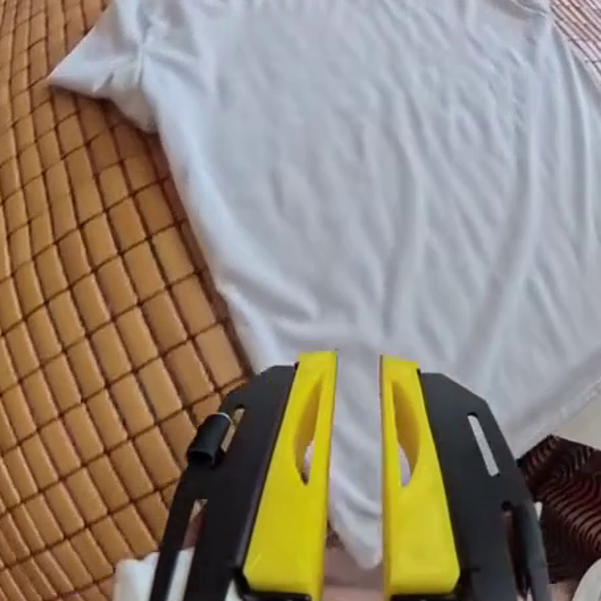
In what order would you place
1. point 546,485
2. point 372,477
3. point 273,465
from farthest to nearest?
point 546,485
point 372,477
point 273,465

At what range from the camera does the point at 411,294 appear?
258 mm

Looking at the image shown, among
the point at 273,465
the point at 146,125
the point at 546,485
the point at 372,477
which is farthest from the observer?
the point at 546,485

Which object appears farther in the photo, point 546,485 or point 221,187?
point 546,485

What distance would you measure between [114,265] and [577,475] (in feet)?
1.914

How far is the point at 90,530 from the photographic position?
0.750 ft

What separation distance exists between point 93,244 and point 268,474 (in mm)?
259

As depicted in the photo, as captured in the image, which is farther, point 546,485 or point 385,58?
point 546,485

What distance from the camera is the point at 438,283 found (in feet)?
0.853

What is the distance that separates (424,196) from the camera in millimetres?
275

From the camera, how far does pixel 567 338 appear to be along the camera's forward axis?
252 millimetres

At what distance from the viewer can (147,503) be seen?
0.764 ft

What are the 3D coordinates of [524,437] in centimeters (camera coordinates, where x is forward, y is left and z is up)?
(26.2, -18.9, -11.3)

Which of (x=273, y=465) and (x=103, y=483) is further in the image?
(x=103, y=483)

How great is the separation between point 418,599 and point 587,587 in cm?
33.3

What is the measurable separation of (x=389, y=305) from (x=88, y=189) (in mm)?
257

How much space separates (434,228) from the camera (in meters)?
0.269

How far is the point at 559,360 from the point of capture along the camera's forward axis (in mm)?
249

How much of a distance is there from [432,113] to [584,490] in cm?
47.7

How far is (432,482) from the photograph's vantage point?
7.0 centimetres

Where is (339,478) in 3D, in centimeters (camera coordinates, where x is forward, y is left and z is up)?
(23.8, -2.5, -12.3)

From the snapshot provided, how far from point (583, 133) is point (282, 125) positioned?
29.9 centimetres

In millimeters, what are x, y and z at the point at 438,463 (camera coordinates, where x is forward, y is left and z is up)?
(74, -31, -36)
